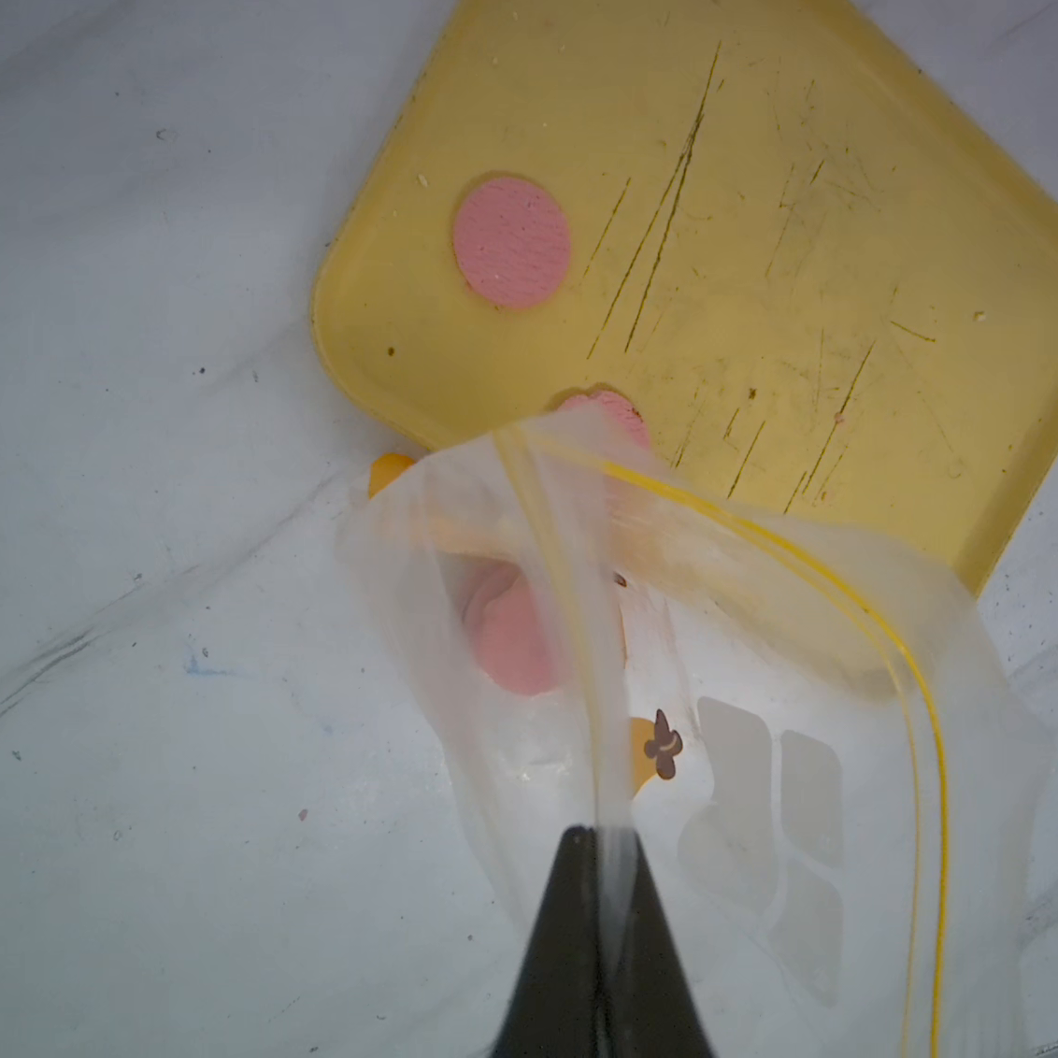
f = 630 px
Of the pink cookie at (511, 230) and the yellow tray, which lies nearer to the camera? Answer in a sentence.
Between the pink cookie at (511, 230) and the yellow tray, the lens is nearest to the pink cookie.
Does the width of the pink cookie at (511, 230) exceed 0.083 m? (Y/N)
N
